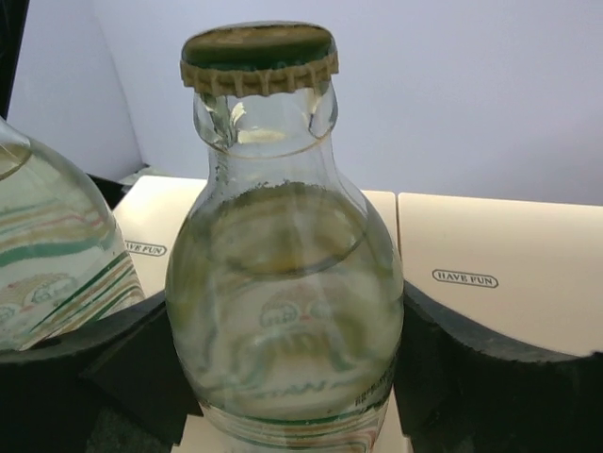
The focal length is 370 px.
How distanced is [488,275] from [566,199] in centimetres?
29.4

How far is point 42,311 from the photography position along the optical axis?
0.11m

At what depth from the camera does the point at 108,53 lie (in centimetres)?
70.8

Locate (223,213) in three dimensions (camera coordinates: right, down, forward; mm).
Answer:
(-20, -3, 88)

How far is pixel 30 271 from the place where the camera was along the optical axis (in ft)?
0.36

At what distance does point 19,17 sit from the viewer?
0.21 m

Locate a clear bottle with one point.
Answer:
[283, 283]

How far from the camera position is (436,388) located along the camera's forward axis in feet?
0.23

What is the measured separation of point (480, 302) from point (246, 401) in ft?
0.57

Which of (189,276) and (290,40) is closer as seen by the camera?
(290,40)

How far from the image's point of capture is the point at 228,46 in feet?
0.23

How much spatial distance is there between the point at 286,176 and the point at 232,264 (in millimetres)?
24

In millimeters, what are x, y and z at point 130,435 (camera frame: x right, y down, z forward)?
(-38, 45, 78)

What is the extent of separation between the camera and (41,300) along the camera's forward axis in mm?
113

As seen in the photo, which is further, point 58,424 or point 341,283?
point 341,283

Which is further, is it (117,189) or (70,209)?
(117,189)

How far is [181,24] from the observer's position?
1.819 feet

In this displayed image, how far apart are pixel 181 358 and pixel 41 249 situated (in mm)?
56
